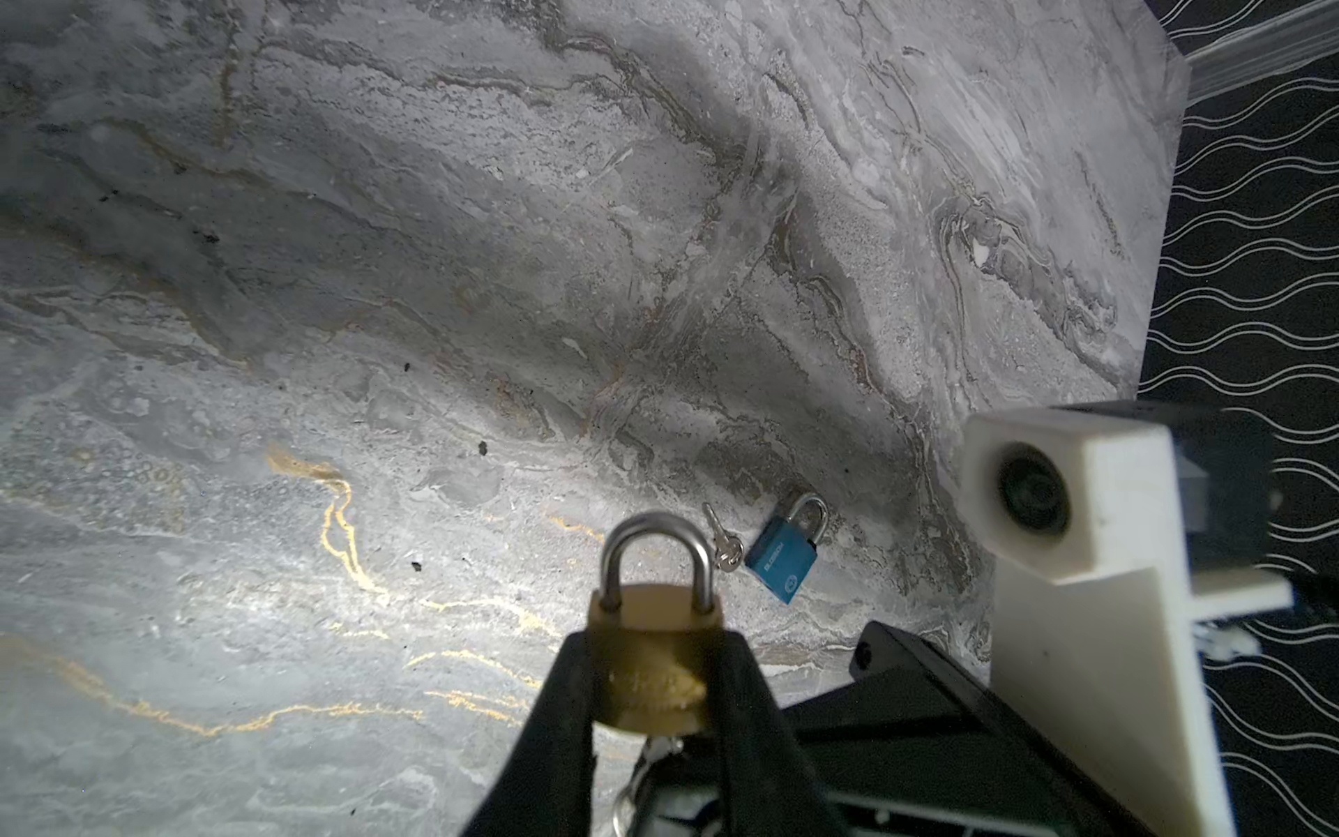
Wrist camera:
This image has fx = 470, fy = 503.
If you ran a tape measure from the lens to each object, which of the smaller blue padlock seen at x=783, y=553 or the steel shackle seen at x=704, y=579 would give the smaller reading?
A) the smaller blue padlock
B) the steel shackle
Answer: B
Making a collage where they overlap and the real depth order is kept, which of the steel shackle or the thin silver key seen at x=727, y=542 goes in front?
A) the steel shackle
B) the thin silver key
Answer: A
